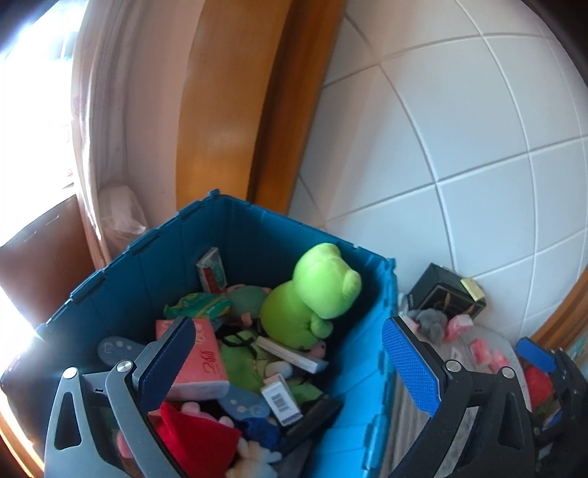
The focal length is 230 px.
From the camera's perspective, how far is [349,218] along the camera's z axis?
0.777 meters

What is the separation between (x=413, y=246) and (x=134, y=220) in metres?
1.232

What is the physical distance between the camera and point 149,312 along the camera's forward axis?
1.083 ft

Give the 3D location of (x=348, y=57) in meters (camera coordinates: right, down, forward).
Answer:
(0.174, -0.577, 0.485)

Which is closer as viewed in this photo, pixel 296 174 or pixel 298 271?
pixel 298 271

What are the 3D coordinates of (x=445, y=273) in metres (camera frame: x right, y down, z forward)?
(0.566, 0.087, 0.690)

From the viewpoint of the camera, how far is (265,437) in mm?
205

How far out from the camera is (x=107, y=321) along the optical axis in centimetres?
23.5

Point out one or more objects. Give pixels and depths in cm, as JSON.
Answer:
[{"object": "green plush frog", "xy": [312, 294], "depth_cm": 36.5}, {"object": "white barcode box", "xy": [281, 399], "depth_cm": 25.2}, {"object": "pink tissue pack", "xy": [205, 364], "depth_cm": 24.7}, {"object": "blue crate", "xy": [361, 361], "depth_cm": 29.5}]

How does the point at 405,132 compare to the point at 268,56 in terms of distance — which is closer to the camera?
the point at 268,56

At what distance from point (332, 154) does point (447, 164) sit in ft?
1.269

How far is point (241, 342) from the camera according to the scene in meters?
0.364

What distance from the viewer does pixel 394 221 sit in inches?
28.46

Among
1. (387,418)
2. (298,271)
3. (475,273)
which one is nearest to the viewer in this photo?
(387,418)

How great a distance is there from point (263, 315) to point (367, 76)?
2.315 feet

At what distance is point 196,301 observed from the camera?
1.337ft

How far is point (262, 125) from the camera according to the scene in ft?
1.839

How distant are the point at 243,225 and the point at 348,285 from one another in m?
0.264
